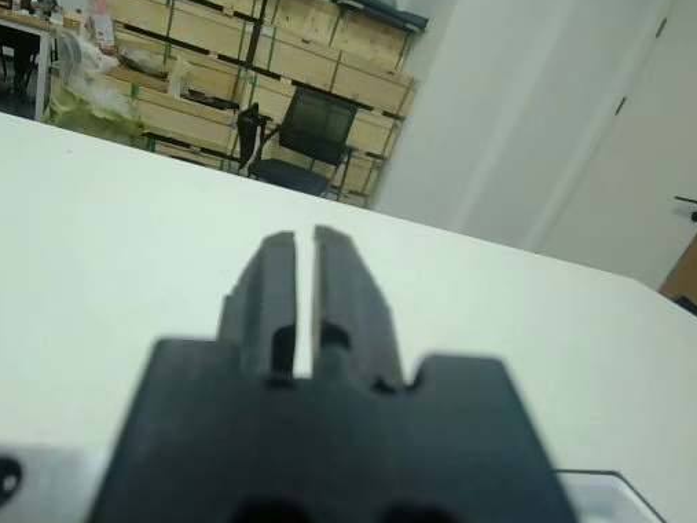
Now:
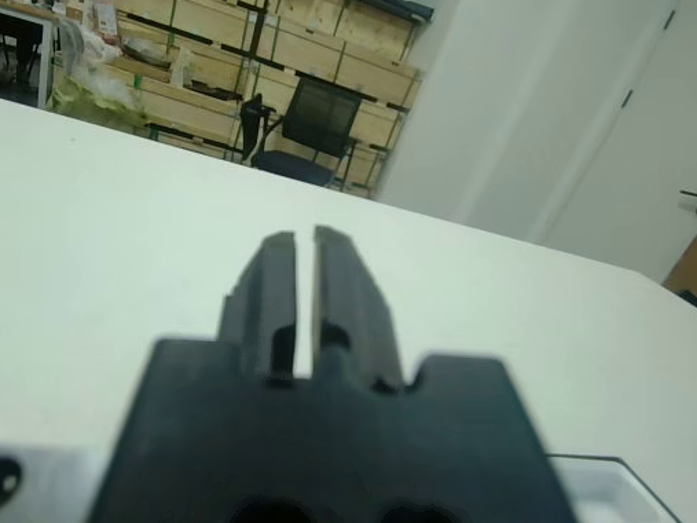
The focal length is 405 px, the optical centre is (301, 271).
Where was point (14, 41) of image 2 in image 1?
[12, 52]
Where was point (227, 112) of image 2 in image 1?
[224, 121]
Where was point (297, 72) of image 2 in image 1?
[293, 81]
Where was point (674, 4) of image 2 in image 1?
[665, 12]
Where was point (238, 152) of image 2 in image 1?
[235, 160]
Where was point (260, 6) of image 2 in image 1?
[256, 16]
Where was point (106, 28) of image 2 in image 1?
[103, 38]
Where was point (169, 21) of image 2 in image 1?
[166, 31]
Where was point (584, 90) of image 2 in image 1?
[578, 97]
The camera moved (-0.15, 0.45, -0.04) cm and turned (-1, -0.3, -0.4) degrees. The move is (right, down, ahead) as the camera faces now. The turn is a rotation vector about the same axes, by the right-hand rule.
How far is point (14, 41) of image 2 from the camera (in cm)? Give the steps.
In image 1: (12, 52)
Lens distortion: small
With the camera's turn undone = (12, 52) rotated by (1, 0.3, 0.4) degrees = (14, 42)
Shift in y = 42 − 41 = 1 px, too small to triangulate
Estimated depth ≈ 332.4 cm
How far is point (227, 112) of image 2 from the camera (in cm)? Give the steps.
In image 1: (224, 121)
Lens distortion: small
With the camera's turn undone = (224, 121) rotated by (1, 0.3, 0.4) degrees = (227, 113)
Shift in y = 113 − 112 = 1 px, too small to triangulate
Estimated depth ≈ 263.7 cm
